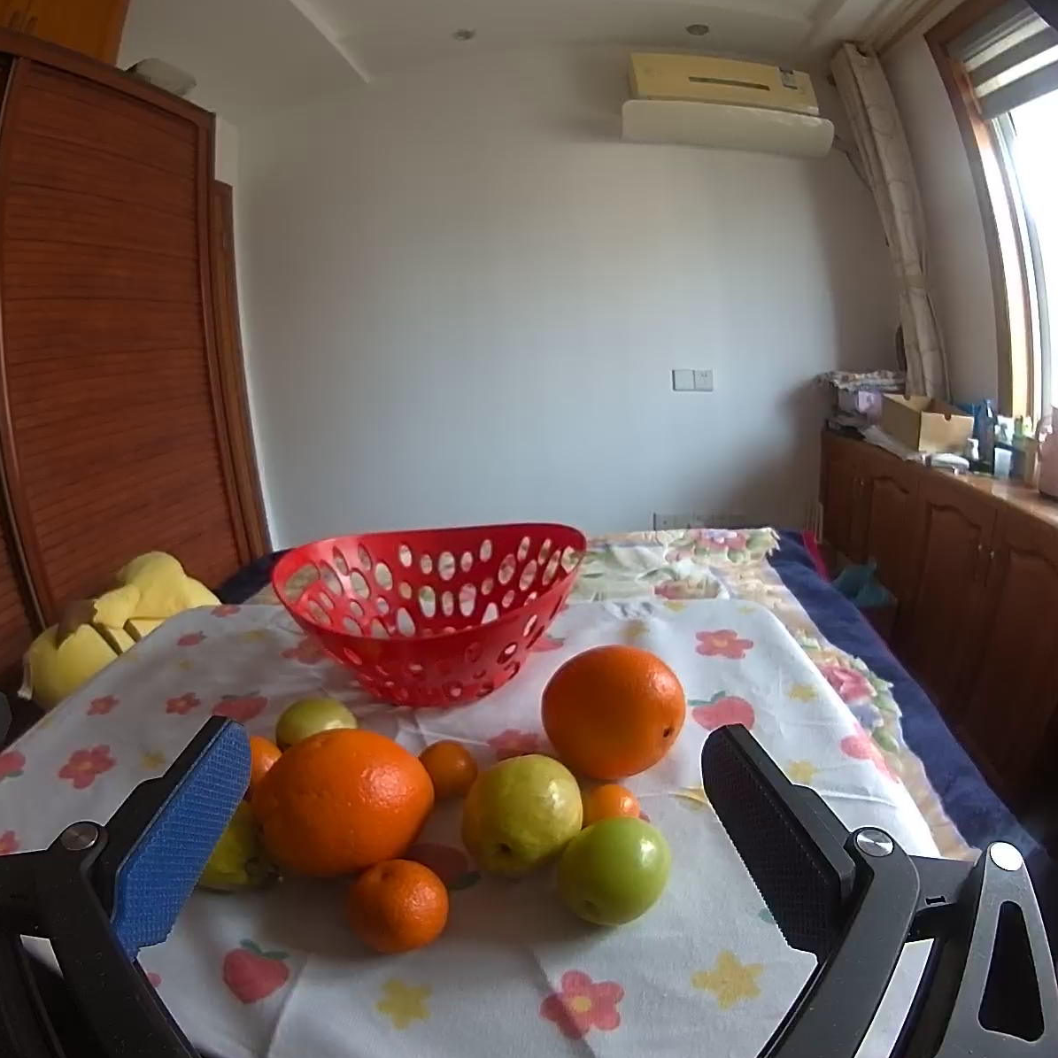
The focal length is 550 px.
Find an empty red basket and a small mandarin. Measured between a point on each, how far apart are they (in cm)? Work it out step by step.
Empty red basket: pixel (429, 615), depth: about 52.4 cm
Small mandarin: pixel (397, 903), depth: about 19.5 cm
Offset in the image plane: about 9.3 cm
Depth offset = 52.4 - 19.5 = 32.9 cm
Distance = sqrt(offset in the image plane^2 + depth offset^2) = sqrt(9.3^2 + 32.9^2) = 34.2 cm
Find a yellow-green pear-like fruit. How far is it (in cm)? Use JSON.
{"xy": [521, 814], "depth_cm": 22.6}
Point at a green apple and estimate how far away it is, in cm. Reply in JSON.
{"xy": [614, 871], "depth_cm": 19.7}
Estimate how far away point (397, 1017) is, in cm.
17.0
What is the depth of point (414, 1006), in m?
0.176
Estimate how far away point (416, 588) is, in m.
0.524
